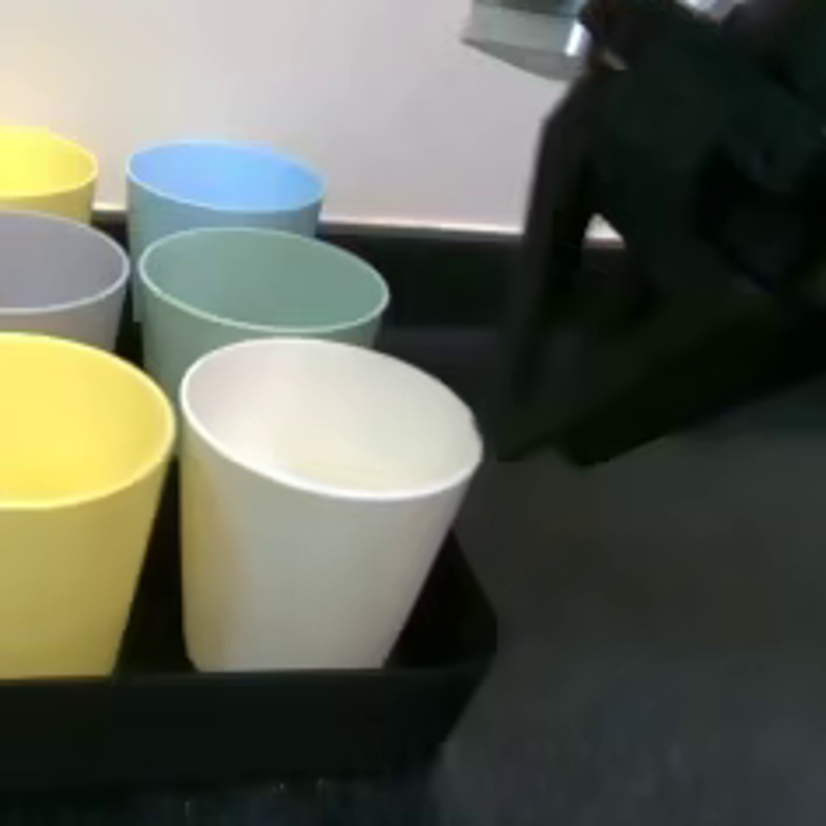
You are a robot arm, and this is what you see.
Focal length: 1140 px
The white cup at (330, 442) less wide than 4 cm? Answer yes or no.
No.
Estimate the camera's range to the white cup at (330, 442). Report lengths in centimetres.
30.6 cm.
Depth to the yellow cup at (5, 421), please. Report lengths in centimetres.
28.7 cm.
